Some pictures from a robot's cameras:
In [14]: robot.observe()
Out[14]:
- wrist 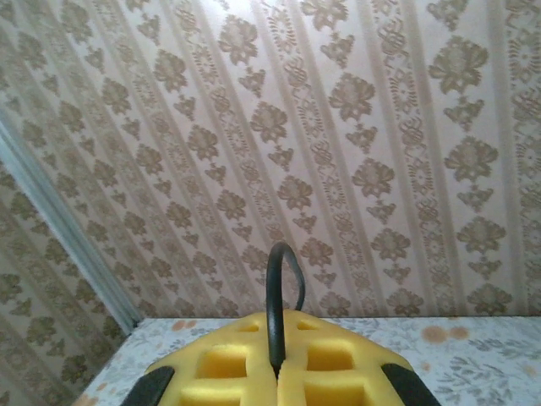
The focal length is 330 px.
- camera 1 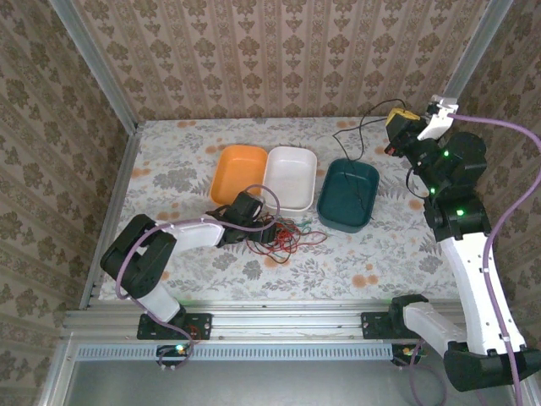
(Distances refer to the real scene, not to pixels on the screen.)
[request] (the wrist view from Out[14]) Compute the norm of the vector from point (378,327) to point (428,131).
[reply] about 38.1 centimeters
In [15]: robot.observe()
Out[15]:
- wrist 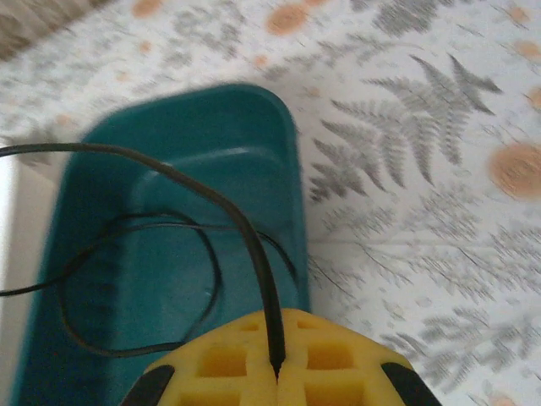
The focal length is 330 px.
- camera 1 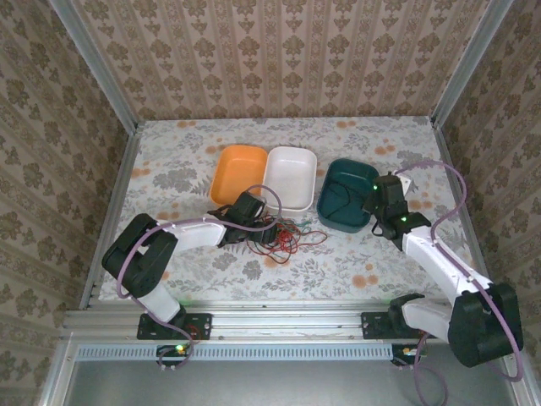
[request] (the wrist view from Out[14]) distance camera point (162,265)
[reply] about 83.9 centimeters
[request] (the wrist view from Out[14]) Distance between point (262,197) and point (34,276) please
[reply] about 60.8 centimeters
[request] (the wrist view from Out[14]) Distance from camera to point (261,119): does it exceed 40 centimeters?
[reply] yes
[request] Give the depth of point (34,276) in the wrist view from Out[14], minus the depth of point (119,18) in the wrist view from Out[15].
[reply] 40.2 centimeters
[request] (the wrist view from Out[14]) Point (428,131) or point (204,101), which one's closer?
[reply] point (428,131)
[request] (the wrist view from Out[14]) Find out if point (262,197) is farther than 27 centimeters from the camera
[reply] yes
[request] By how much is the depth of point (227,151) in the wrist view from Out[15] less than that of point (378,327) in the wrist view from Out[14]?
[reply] 37.5 centimeters
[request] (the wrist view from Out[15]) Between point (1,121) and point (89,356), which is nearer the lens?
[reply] point (89,356)
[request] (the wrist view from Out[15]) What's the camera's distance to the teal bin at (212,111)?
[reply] about 22.9 centimeters
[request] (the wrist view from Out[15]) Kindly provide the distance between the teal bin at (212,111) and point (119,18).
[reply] about 26.1 centimeters
